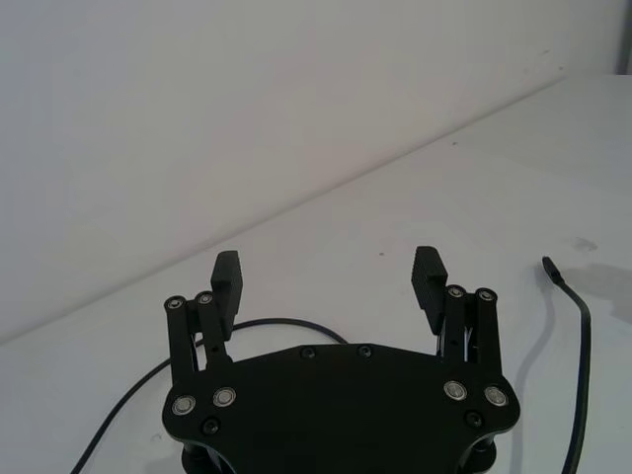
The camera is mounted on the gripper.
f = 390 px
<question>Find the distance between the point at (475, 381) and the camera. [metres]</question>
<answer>0.103</answer>
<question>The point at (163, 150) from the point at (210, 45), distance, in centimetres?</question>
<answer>12.5</answer>
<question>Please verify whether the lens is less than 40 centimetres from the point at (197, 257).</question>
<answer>no</answer>
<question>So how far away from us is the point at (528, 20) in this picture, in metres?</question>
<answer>0.608</answer>
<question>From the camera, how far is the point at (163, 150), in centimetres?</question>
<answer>44.0</answer>
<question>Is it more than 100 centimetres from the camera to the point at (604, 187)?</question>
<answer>no</answer>
